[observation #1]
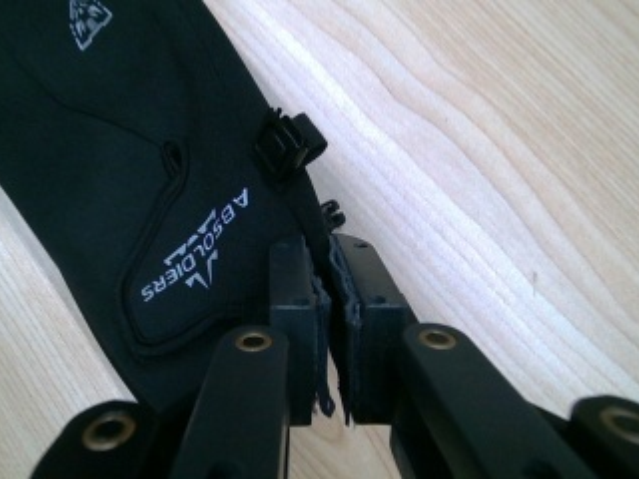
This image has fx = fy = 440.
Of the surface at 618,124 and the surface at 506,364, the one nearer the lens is the surface at 506,364.
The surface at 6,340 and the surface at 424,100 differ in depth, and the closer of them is the surface at 6,340.
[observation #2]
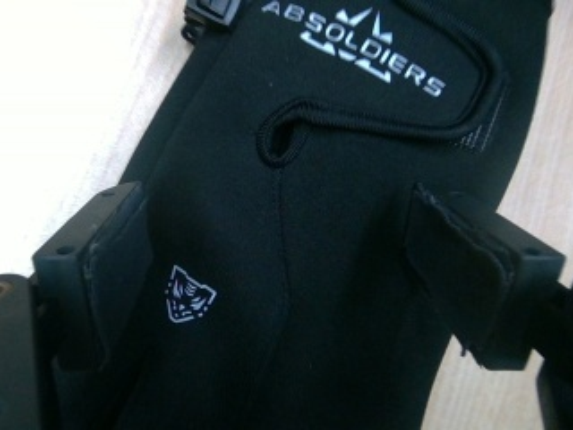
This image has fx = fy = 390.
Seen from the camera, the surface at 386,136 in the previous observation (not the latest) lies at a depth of 19.2 centimetres.
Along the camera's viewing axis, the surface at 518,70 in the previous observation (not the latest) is 20.6 centimetres out.
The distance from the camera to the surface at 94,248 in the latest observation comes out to 6.6 centimetres.
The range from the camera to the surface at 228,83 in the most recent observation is 9.2 centimetres.
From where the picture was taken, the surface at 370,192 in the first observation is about 18.6 centimetres away.
